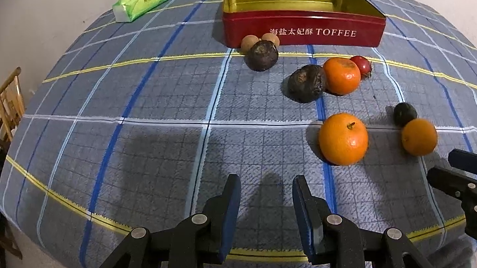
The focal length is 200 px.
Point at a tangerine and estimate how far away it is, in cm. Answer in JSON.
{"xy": [342, 137], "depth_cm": 13.9}
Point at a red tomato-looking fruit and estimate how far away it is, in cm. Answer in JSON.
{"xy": [364, 65], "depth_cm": 20.0}
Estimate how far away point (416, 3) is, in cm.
50.4
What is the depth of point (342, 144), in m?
0.138
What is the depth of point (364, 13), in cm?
28.6
